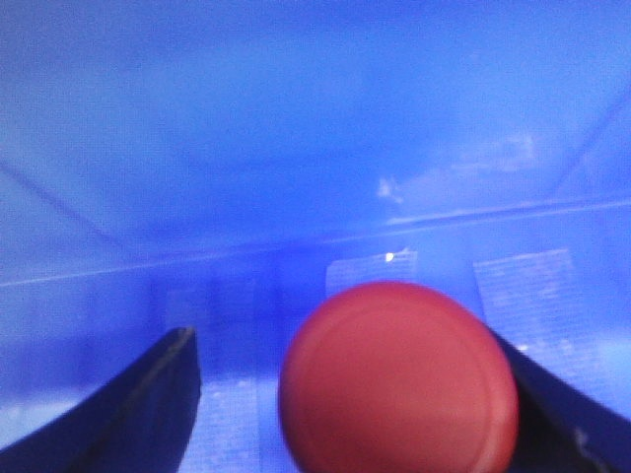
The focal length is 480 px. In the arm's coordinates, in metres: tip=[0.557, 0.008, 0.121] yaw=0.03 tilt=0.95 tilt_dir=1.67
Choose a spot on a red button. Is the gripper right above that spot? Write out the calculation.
Red button: pixel (397, 384)
Where the gripper would land: (324, 358)
Offset right in the picture: about 0.015 m
Offset up in the picture: about -0.015 m
Picture right, in the arm's axes = (cos(yaw), sin(yaw)) = (cos(0.03), sin(0.03)) = (1.000, 0.030)
Picture up, in the arm's axes = (-sin(yaw), cos(yaw)) = (-0.030, 1.000)
Move = offset right * picture right + offset up * picture up = 0.015 * (1.000, 0.030) + (-0.015) * (-0.030, 1.000) = (0.015, -0.015) m
Target = tip + move = (0.557, 0.008) + (0.015, -0.015) = (0.572, -0.007) m
Distance to move = sqrt(0.015^2 + (-0.015)^2) = 0.021 m
Lined up (within 0.02 m)? 0.021 >= 0.02, so no
